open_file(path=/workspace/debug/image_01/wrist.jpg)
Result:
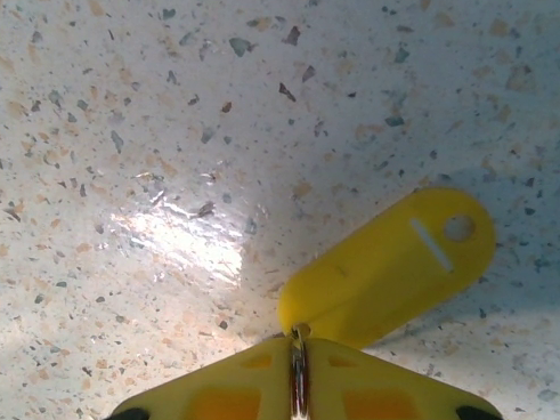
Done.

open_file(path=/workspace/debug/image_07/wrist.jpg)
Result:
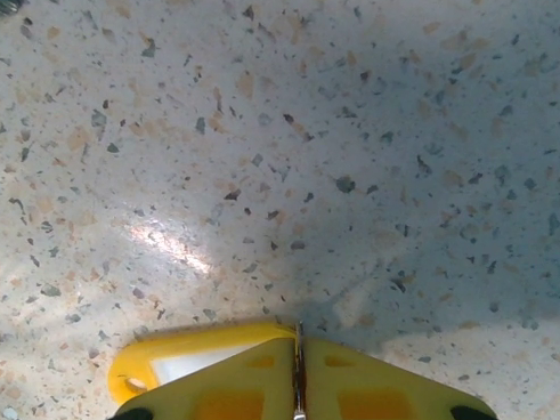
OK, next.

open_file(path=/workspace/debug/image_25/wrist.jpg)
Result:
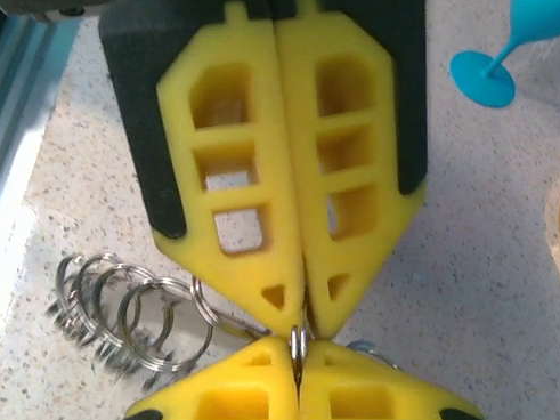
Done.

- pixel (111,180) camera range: 12.4 in.
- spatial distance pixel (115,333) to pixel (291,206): 9.1 in.
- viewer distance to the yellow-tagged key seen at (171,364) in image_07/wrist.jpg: 4.0 in.
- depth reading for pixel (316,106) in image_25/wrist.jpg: 3.0 in.
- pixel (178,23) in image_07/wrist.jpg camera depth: 3.3 in.
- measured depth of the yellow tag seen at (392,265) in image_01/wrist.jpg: 3.6 in.
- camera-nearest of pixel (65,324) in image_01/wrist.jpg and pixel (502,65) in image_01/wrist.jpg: Pixel (502,65) in image_01/wrist.jpg.
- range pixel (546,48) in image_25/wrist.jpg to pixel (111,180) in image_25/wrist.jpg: 19.6 in.
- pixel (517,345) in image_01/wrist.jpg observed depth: 3.7 in.
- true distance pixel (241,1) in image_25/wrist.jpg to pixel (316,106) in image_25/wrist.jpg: 0.8 in.
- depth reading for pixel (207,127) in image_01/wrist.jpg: 3.5 in.
